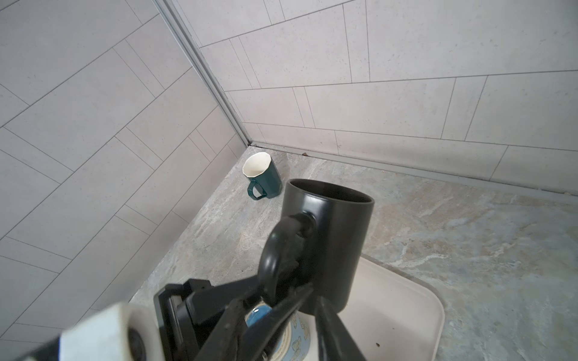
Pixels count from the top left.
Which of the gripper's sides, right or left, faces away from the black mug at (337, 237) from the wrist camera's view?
left
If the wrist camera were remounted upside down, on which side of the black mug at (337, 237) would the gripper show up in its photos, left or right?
right
